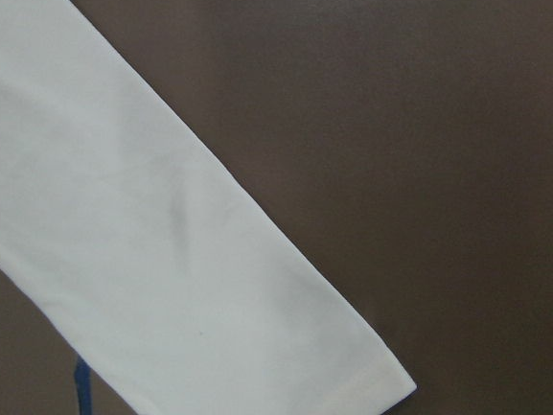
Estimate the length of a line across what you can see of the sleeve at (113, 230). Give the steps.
Actual size ≈ 13.1 cm
Opposite edges: (36, 304), (205, 145)
Size in the image = sqrt((205 - 36)^2 + (304 - 145)^2) = 232 px
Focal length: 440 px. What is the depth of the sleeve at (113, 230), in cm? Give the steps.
Depth = focal length * actual size / size in the image = 440 * 13.1 / 232 = 24.8 cm
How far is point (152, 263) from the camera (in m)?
0.233
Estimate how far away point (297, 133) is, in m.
0.220
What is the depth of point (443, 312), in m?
0.205
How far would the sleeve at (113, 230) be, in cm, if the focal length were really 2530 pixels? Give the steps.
Depth = focal length * actual size / size in the image = 2530 * 13.1 / 232 = 142.9 cm
